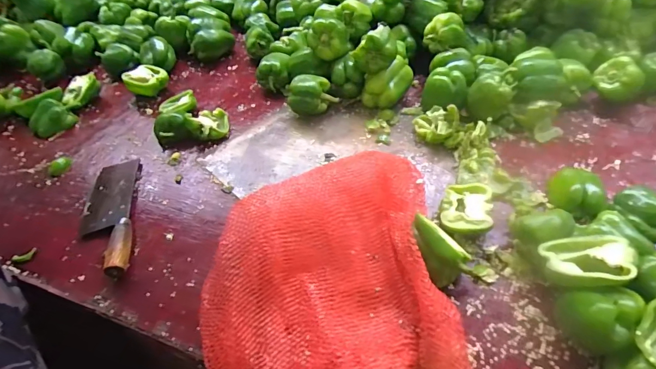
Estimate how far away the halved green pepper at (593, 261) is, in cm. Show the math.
Opposite edges: (542, 263), (638, 259)
Physical size ≈ 12.3 cm
Size in pixels = √((638 − 542)² + (263 − 259)²) = 96 px
Focal length ≈ 390 px
Depth = focal length × physical size ÷ size in pixels = 390 × 12.3 ÷ 96 = 50.0 cm
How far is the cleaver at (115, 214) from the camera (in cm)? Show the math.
Opposite edges: (123, 162), (111, 277)
Physical size ≈ 19.7 cm
Size in pixels = √((123 − 111)² + (277 − 162)²) = 116 px
Depth = focal length × physical size ÷ size in pixels = 390 × 19.7 ÷ 116 = 66.2 cm
